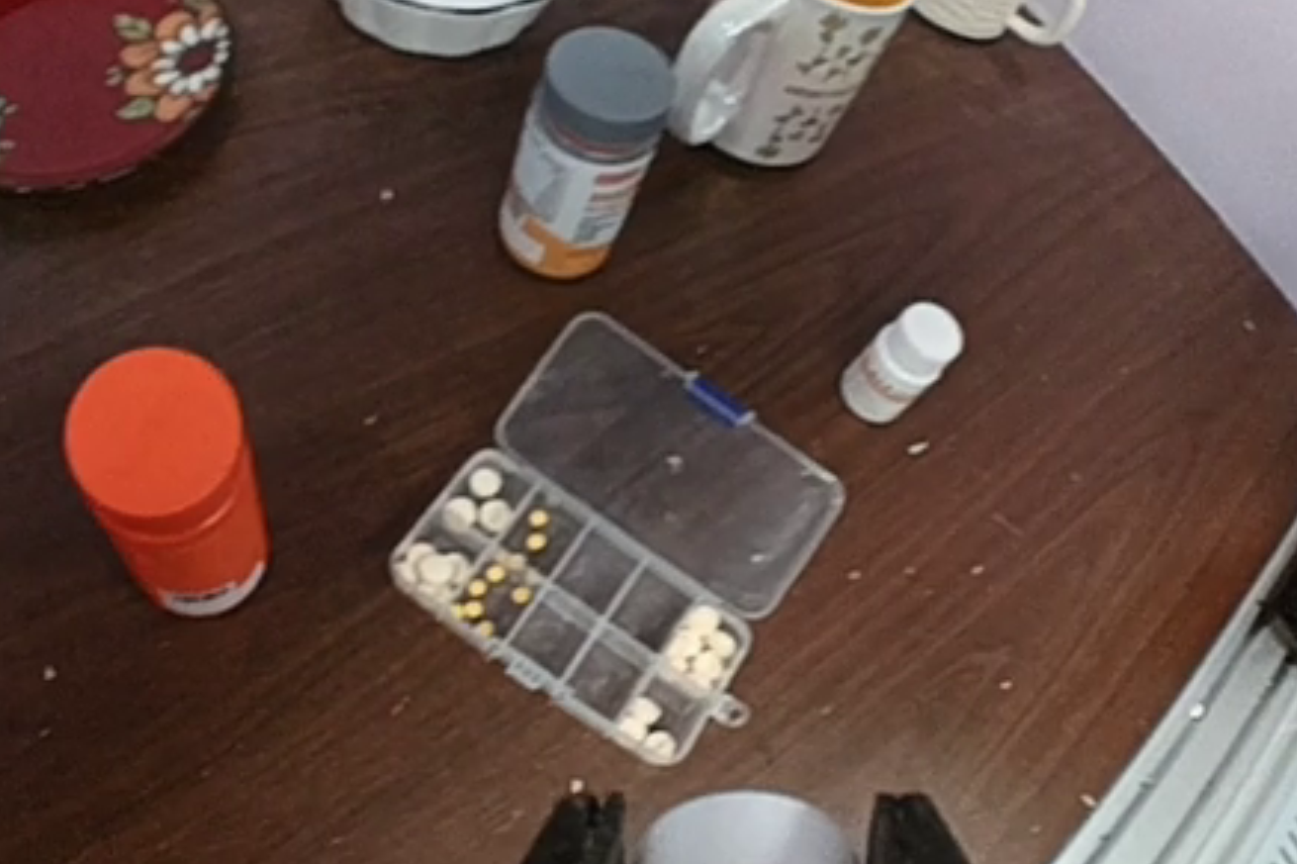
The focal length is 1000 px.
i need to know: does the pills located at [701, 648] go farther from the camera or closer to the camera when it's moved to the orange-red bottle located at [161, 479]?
closer
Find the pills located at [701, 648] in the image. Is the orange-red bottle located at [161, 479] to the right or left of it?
left
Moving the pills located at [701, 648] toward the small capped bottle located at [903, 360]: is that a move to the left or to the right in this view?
right
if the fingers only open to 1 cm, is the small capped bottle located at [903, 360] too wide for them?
yes
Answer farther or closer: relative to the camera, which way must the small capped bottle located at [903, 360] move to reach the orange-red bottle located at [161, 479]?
closer
